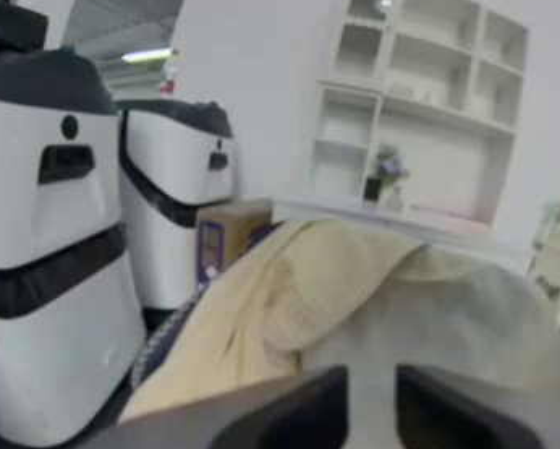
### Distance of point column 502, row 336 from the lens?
123 millimeters

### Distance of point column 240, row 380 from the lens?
203 millimeters

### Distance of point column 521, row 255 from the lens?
571 millimeters

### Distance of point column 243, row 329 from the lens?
203 millimeters

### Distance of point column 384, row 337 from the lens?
168 millimeters

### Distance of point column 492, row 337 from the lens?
127 millimeters

